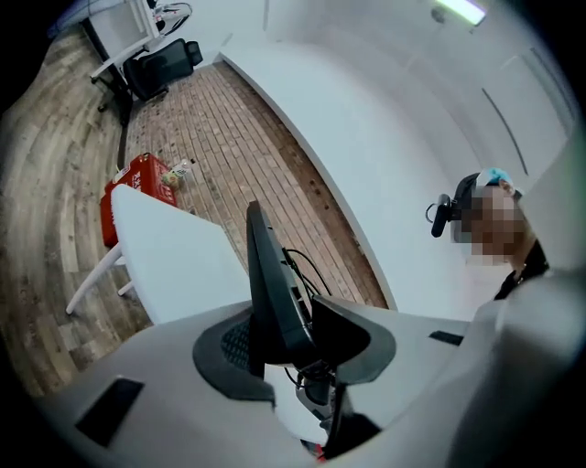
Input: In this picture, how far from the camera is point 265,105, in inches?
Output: 38.1 in
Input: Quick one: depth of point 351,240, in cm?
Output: 88.1 cm
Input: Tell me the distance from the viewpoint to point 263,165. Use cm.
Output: 87.3 cm
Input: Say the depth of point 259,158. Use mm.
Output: 878 mm
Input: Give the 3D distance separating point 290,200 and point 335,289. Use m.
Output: 0.634 m
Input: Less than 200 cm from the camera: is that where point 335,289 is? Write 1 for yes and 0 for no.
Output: 1
